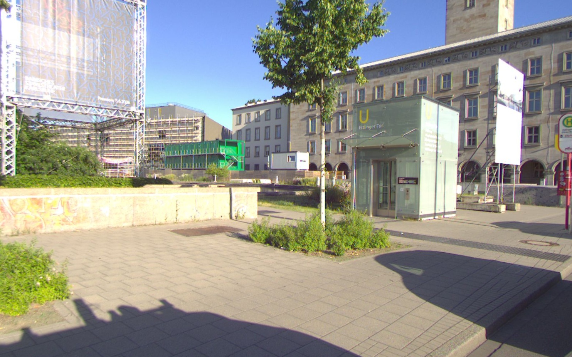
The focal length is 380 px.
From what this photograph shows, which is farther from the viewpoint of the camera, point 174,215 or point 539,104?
point 539,104

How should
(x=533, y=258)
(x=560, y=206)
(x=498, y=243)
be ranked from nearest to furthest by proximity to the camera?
(x=533, y=258)
(x=498, y=243)
(x=560, y=206)

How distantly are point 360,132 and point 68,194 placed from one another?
1083 cm

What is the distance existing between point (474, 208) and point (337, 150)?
5242cm

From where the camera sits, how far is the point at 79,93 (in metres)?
14.2

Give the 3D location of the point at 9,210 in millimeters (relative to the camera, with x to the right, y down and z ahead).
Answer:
(-5559, 628, 7260)

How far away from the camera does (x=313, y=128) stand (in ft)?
252

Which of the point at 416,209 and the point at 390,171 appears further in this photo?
the point at 390,171

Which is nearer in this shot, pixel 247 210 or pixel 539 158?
pixel 247 210

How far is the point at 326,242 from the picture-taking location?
25.1ft

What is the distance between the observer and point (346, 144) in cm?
2075

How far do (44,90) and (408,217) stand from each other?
13.9 metres

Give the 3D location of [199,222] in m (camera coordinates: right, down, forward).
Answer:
(-2.33, 1.13, 10.15)

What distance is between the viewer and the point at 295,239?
7.34 meters

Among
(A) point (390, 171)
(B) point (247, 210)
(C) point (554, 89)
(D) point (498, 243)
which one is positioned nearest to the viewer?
(D) point (498, 243)

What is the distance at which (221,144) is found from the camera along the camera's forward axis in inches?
2995

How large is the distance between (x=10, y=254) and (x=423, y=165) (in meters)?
12.1

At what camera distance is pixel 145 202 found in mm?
9385

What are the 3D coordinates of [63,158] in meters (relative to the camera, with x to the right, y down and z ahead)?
(-8.64, -0.75, 14.21)

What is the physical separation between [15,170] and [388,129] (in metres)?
13.4

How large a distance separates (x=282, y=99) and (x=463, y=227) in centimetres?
684

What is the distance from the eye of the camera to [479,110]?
54.8 metres

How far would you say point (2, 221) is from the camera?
7182 millimetres
